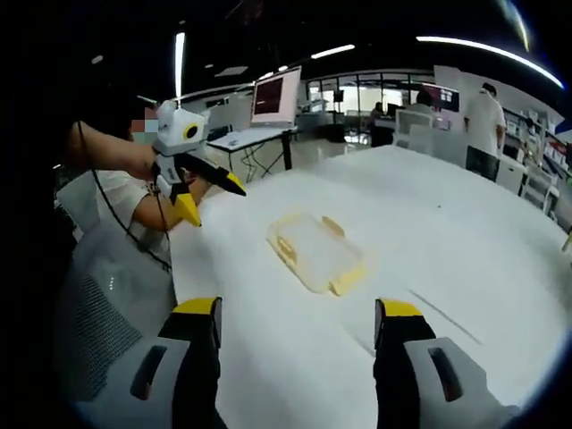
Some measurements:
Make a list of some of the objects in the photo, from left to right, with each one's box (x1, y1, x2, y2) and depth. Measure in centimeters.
1. white desk: [207, 127, 297, 177]; 60.3 cm
2. computer monitor: [251, 67, 301, 126]; 66.0 cm
3. clear plastic container: [267, 214, 365, 296]; 30.8 cm
4. computer monitor: [333, 90, 344, 103]; 414.2 cm
5. white desk: [374, 118, 396, 130]; 365.6 cm
6. white chair: [393, 110, 433, 148]; 171.1 cm

